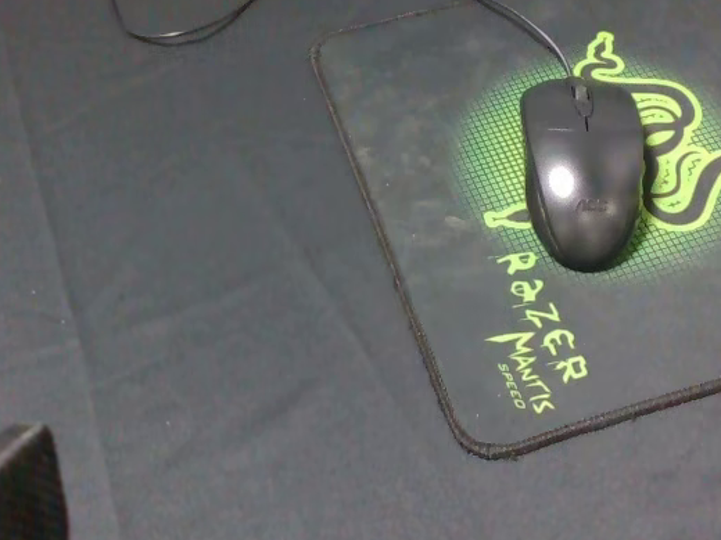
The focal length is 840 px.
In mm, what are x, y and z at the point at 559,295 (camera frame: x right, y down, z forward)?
(94, 12, 395)

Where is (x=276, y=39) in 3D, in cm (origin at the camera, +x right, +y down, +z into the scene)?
(-5.0, -13.7, 50.2)

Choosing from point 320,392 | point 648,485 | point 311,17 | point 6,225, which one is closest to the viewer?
point 648,485

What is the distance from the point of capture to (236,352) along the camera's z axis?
0.39 m

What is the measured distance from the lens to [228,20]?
514 mm

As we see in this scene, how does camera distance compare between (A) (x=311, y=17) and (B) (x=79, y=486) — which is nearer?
(B) (x=79, y=486)

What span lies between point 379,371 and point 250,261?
0.09 meters

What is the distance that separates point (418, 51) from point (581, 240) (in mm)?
164

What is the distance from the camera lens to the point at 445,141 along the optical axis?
449mm

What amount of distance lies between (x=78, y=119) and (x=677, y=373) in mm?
343

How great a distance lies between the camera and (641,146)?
0.40 m

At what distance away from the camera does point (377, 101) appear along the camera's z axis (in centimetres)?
46.8

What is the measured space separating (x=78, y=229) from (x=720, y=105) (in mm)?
343

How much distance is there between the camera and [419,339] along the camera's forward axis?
390mm

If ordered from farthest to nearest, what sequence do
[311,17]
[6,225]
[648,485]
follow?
[311,17] > [6,225] > [648,485]

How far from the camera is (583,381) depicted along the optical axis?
0.37m

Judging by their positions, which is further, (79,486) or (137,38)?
(137,38)

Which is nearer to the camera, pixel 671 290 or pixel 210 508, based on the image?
pixel 210 508

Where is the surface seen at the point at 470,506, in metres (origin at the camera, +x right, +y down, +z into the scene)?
(0.046, 0.098, 0.349)

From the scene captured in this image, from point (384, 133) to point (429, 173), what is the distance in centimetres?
3.7

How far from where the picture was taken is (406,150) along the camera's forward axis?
1.471 ft

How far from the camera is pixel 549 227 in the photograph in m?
0.39

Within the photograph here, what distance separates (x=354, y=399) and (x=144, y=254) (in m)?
0.13
